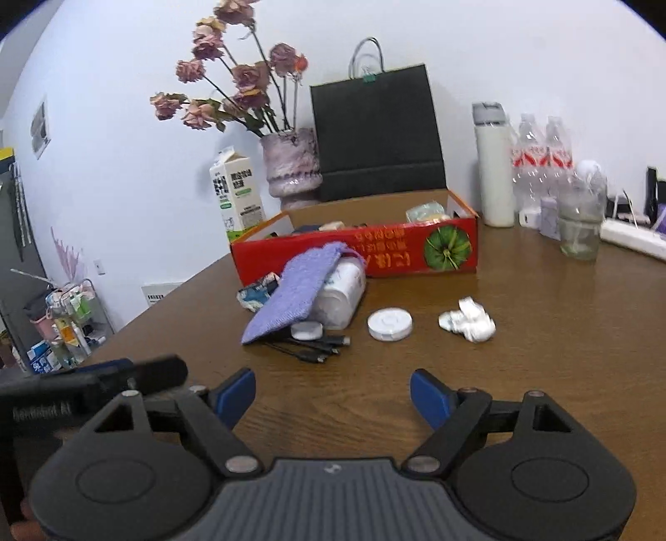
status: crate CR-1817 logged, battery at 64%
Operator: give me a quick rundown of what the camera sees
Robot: A brown table against a white wall holds a red open box, a purple cloth, a white bottle, a black bag, a carton, a vase of flowers and some clear bottles, with the gripper in the foreground.
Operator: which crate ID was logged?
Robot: The logged crate is CR-1817.
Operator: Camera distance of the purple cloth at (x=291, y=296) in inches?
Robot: 11.2 inches
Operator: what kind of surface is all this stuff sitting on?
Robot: It's sitting on a brown wood-look tabletop.
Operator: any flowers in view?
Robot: Yes, pinkish ones.
